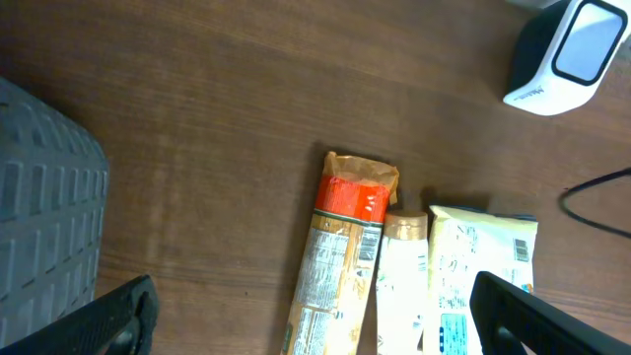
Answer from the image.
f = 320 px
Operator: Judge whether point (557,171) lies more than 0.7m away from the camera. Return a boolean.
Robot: False
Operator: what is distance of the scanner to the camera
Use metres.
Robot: 0.368
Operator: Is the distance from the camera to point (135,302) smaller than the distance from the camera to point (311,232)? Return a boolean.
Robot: True
